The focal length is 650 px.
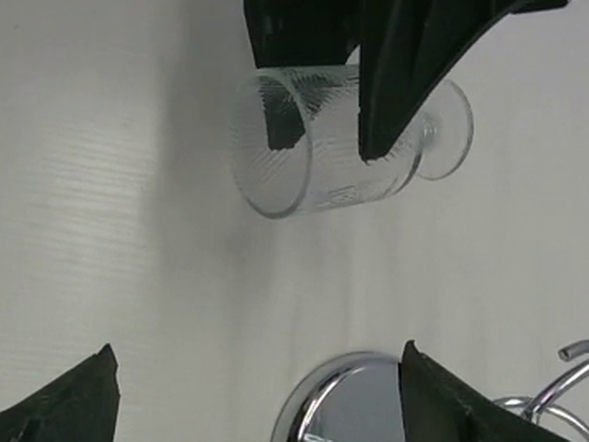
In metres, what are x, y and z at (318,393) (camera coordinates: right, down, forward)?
(0.015, 0.112, 0.410)

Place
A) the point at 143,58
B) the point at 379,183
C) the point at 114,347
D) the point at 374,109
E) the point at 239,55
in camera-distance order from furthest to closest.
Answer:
1. the point at 239,55
2. the point at 143,58
3. the point at 114,347
4. the point at 379,183
5. the point at 374,109

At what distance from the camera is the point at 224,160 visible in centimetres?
42.4

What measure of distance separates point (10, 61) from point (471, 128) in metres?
0.260

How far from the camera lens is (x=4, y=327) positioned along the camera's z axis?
1.142 ft

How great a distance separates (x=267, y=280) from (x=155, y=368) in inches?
3.67

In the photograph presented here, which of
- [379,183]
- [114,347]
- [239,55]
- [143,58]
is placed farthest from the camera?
[239,55]

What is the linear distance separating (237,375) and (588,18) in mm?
469

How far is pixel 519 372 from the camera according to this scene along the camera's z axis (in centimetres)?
50.8

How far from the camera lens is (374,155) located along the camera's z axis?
11.30 inches

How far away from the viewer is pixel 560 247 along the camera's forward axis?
551 millimetres

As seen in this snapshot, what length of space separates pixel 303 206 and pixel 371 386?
181mm

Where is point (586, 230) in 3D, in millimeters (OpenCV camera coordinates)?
(256, 9, 569)

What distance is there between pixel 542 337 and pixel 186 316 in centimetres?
30.2

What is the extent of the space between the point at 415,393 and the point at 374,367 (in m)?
0.309

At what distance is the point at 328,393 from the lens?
410 millimetres

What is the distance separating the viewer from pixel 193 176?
1.357ft

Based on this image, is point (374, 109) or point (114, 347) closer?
point (374, 109)

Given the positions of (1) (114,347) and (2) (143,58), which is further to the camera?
(2) (143,58)

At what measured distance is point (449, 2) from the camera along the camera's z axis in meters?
0.286

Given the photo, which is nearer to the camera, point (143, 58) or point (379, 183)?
point (379, 183)

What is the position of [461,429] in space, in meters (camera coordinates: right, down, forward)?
(0.025, 0.032, 0.095)

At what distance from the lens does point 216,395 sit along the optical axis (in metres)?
0.395
